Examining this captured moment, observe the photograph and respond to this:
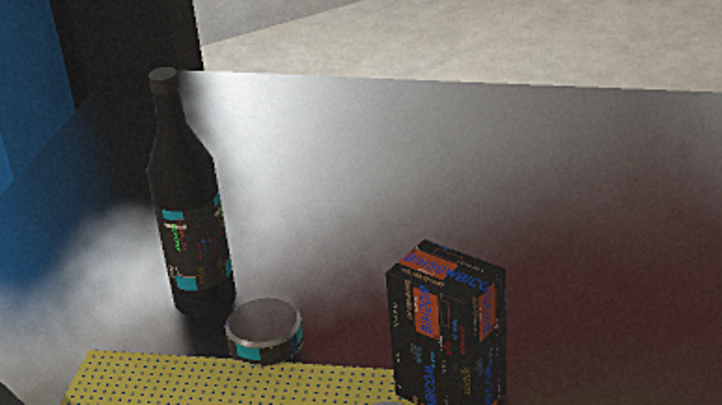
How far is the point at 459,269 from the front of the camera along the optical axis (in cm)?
113.7

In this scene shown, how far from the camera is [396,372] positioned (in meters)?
1.210

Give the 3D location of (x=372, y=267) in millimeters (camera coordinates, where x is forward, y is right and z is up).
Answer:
(1422, 13, -79)

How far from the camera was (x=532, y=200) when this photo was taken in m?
1.516

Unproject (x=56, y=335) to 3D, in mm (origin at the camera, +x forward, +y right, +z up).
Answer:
(1357, -358, -156)

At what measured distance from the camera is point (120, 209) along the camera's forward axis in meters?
1.574

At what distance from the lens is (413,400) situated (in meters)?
1.216

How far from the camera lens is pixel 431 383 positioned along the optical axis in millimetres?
1183

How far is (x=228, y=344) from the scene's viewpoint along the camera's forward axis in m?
1.295

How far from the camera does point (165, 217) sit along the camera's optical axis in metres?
1.294

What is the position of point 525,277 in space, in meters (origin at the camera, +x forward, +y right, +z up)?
(1.386, 0.189, -0.087)

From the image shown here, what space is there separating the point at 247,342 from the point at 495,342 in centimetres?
27.4

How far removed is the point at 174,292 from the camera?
1363 millimetres
